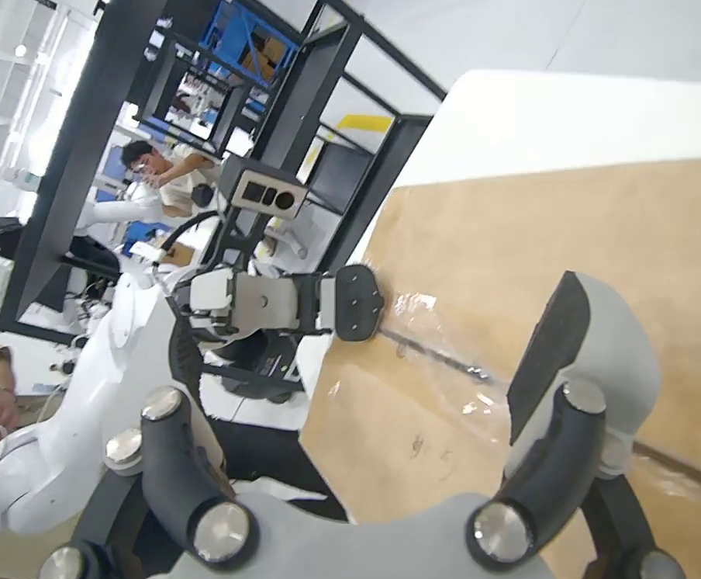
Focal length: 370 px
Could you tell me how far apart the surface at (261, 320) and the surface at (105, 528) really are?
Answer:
223 mm.
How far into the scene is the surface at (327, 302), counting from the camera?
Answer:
292 mm.
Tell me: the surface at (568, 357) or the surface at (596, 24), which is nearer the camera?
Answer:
The surface at (568, 357).
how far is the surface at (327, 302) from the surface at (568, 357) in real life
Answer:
224 mm.
